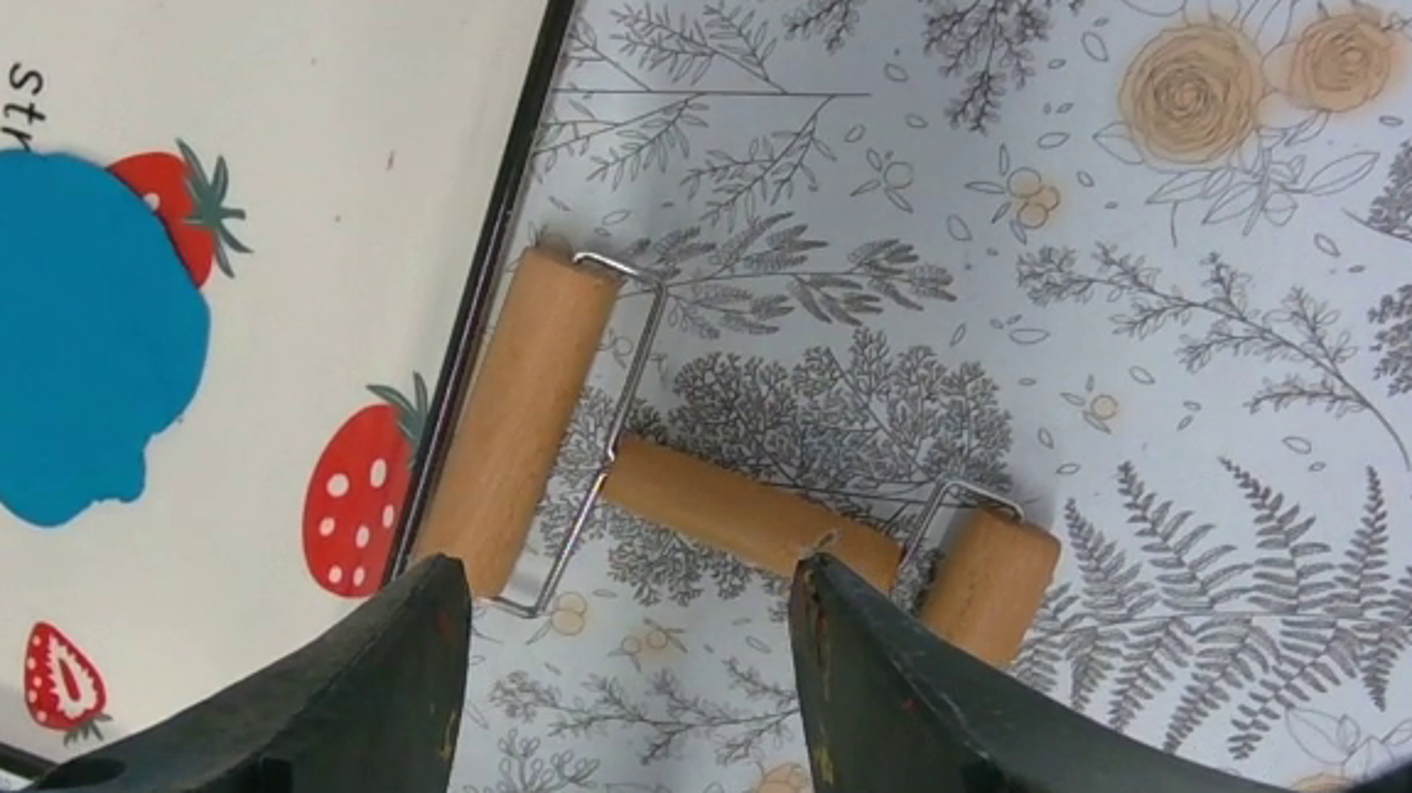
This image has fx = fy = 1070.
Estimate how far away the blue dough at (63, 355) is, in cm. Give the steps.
Physical size ≈ 12.4 cm
Endpoints: (46, 524), (84, 160)
Size in the image = √((84 − 46)² + (524 − 160)²) = 366 px
Depth = focal length × physical size / size in the image = 1070 × 12.4 / 366 = 36.3 cm
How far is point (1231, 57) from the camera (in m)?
0.301
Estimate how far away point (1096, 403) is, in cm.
32.4
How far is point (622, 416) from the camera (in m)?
0.337
